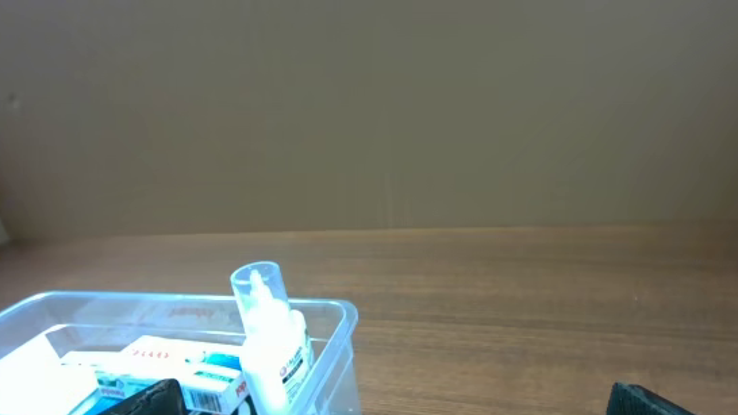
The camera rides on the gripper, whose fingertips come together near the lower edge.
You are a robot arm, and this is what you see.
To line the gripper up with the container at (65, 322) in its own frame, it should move 0.314 m to the left and 0.160 m down.
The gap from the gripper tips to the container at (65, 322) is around 0.435 m.
